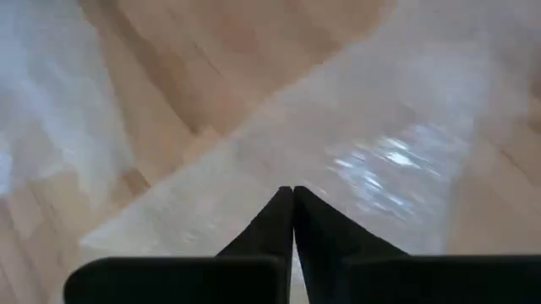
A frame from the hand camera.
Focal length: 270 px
Q1. Where along the depth axis is the spot at pixel 383,137, counting from the camera? In centimetres, please. Reply in plain English.
A1. Roughly 20.5 centimeters.

Q2. What is the distance between the camera and the spot at pixel 407,118? In centimetres, please. Reply in plain English.
A2. Close to 20.1 centimeters.

Q3. Please compute the straight-line distance between the spot at pixel 383,137 and the spot at pixel 431,27. In centimetres, please. Reply in plain English.
A3. 8.8 centimeters or so.

Q4. From this vantage point, how far off is the spot at pixel 535,237? In centimetres, please. Reply in plain English.
A4. 17.4 centimeters from the camera.

Q5. Is the spot at pixel 402,65 or the spot at pixel 250,100 the nearer one? Reply in plain English.
A5. That would be the spot at pixel 402,65.

Q6. Distance of the spot at pixel 473,168 from the lens? In centimetres, please. Reply in plain English.
A6. Its depth is about 18.6 centimeters.

Q7. What's the range from the camera to the spot at pixel 431,27? In centimetres, please. Reply in plain English.
A7. That's 20.0 centimeters.

